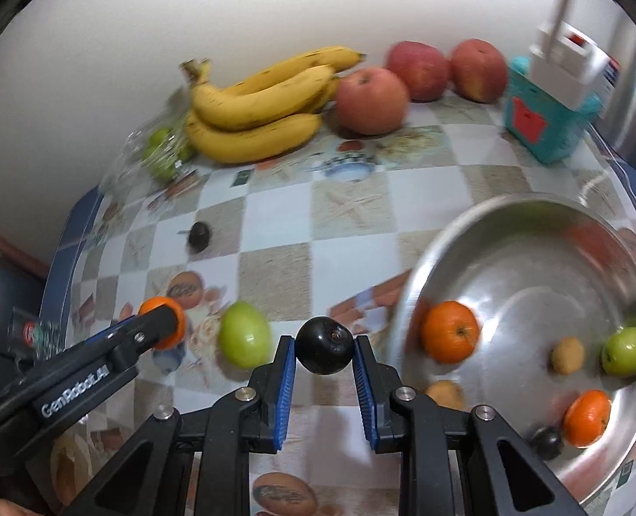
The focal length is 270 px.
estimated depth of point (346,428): 14.7 centimetres
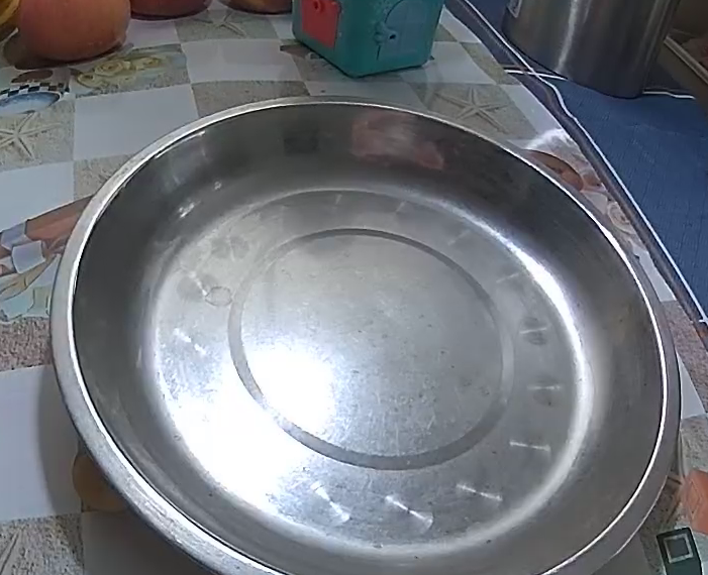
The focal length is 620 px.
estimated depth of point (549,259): 27.5 centimetres
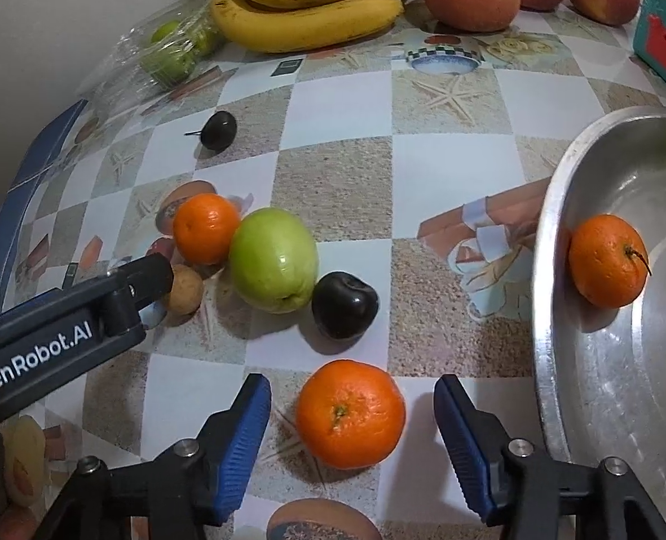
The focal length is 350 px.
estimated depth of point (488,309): 12.9 centimetres
